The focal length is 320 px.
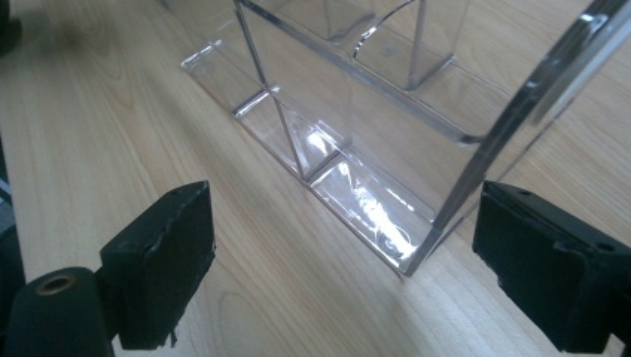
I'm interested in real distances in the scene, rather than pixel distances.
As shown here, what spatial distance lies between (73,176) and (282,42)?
18.6cm

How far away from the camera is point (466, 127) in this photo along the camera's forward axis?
0.21 metres

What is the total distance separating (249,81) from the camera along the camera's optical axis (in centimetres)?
25.0

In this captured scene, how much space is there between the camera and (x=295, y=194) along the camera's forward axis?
19.8 cm

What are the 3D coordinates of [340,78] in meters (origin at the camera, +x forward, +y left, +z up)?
(0.240, -0.019, 0.074)

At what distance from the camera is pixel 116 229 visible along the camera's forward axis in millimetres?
201

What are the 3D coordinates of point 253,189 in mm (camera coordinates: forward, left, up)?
(203, 38, -7)

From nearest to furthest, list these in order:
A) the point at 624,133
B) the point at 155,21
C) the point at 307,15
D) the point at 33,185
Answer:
the point at 624,133
the point at 33,185
the point at 307,15
the point at 155,21

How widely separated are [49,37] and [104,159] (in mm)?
183

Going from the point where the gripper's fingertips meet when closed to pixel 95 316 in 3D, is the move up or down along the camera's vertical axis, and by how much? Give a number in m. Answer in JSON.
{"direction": "down", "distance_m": 0.017}

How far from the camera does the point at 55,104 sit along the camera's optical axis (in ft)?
0.87

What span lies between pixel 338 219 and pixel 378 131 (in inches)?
2.62

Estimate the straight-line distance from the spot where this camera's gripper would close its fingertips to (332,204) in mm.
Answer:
80

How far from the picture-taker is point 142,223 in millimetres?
71

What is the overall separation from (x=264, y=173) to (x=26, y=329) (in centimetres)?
16.1

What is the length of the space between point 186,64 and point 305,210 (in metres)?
0.17

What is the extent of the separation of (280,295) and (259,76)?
0.16m

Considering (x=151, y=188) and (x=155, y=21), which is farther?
(x=155, y=21)

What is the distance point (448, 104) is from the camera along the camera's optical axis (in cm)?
21.7

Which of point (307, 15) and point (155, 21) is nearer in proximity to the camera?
point (307, 15)

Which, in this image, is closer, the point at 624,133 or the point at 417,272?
the point at 417,272

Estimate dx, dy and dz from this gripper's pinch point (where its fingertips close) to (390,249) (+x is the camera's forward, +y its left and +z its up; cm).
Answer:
(6.3, -3.2, -3.2)

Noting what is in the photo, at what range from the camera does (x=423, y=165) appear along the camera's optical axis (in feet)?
0.65

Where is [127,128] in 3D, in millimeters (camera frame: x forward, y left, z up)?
(242, 141, 37)

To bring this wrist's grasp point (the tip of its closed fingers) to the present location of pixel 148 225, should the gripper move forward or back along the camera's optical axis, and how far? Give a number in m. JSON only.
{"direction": "back", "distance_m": 0.042}

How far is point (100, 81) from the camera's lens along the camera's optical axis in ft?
0.89

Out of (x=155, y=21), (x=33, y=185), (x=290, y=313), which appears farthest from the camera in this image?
(x=155, y=21)
